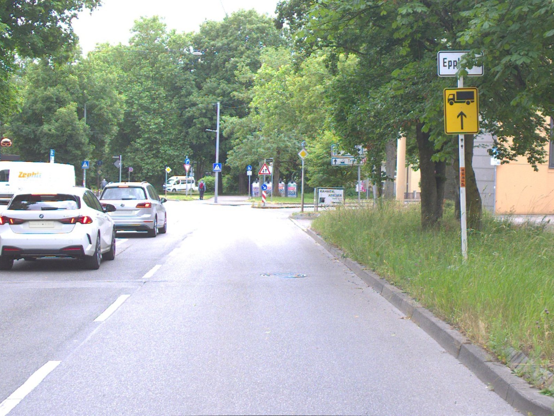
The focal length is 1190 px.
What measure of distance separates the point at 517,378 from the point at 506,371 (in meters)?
0.38

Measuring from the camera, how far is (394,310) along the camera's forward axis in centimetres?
1465

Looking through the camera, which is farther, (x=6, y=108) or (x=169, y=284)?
(x=6, y=108)

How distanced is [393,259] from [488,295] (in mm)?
8383

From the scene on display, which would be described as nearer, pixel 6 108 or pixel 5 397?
pixel 5 397

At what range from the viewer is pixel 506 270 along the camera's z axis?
11820 mm

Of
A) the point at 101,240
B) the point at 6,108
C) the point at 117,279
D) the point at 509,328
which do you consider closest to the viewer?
the point at 509,328

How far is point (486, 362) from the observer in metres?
9.70

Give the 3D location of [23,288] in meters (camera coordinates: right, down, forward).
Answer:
(-3.75, 1.18, 17.53)

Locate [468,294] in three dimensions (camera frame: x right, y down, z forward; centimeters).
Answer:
(188, 85, 1170)

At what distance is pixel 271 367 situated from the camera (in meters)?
10.2

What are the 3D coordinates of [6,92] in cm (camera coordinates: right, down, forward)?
(-950, -400, 4149)

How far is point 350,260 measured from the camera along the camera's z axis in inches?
941

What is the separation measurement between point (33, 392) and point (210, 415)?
1.54 m

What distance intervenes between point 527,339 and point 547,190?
42.8 meters

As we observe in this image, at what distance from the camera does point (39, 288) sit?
1743cm

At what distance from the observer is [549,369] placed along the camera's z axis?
8231 mm

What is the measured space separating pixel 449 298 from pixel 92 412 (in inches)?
209

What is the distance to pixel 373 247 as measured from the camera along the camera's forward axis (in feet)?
72.5

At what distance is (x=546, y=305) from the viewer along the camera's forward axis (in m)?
9.82

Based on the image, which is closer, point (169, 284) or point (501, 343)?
point (501, 343)

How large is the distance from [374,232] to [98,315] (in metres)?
10.7

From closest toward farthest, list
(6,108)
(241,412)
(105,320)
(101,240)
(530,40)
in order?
(241,412)
(105,320)
(530,40)
(101,240)
(6,108)
